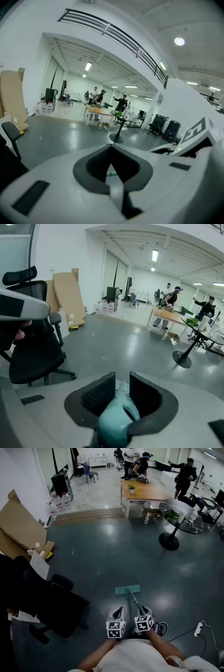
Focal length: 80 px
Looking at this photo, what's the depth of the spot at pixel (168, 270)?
Its depth is about 3.22 metres.
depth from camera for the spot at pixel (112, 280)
Estimated at 3.37 metres.
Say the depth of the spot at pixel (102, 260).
Close to 2.08 metres.
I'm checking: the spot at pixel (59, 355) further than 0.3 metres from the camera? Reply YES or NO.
YES.
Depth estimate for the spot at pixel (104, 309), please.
3.00 metres from the camera.
